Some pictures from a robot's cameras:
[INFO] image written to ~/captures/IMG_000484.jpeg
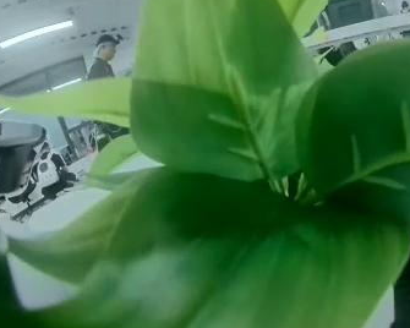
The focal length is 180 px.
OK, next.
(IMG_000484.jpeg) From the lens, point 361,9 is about 44.8 centimetres away.
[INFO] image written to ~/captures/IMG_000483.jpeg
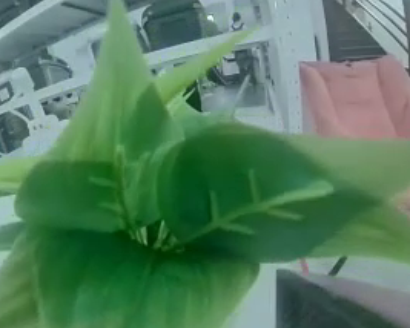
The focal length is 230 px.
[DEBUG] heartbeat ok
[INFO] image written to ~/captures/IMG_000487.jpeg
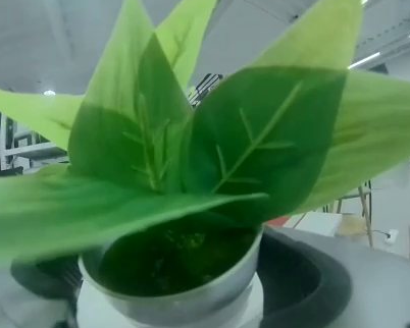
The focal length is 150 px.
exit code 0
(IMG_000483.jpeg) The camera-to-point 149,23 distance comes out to 93.7 centimetres.
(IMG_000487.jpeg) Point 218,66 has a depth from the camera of 262.4 centimetres.
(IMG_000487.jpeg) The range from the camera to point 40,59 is 104.8 centimetres.
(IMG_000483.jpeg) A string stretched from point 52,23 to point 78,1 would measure 34.0 centimetres.
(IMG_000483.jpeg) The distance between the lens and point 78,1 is 87.6 centimetres.
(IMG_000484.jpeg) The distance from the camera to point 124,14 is 299.4 centimetres.
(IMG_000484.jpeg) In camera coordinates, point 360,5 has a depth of 44.2 centimetres.
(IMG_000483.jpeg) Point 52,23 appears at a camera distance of 105.0 centimetres.
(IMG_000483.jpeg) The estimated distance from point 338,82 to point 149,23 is 99.5 centimetres.
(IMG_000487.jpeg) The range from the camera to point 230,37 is 209.1 centimetres.
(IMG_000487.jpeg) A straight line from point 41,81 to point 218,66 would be 308.0 centimetres long.
